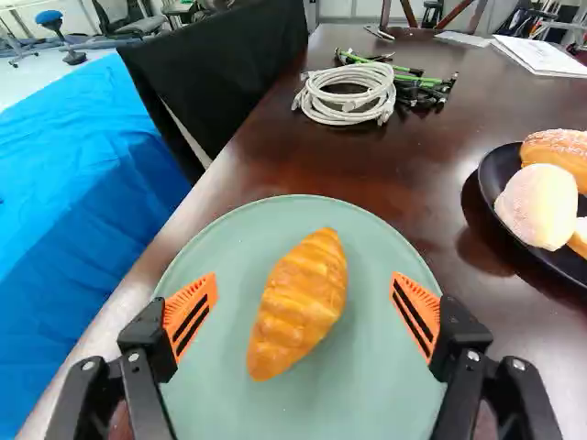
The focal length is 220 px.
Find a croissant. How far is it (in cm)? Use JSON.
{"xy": [298, 307], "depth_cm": 16.2}
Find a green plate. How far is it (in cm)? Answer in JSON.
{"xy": [368, 367], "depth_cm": 17.0}
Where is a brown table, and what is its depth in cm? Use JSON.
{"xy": [505, 105], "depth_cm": 42.1}
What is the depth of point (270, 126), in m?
0.39
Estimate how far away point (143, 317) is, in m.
0.12
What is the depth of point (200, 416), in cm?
15.3
